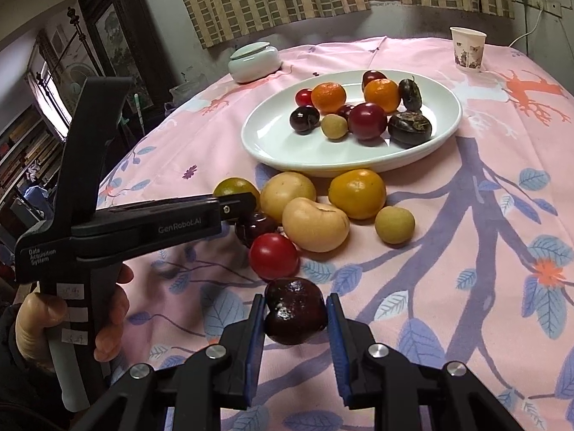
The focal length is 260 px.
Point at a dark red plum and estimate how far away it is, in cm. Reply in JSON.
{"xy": [296, 310], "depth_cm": 10.9}
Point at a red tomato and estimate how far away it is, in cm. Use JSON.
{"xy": [274, 256], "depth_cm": 16.6}
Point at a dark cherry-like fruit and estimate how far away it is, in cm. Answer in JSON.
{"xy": [255, 226], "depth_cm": 19.1}
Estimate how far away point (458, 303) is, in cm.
13.2
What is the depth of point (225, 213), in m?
0.181
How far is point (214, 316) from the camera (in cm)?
17.3
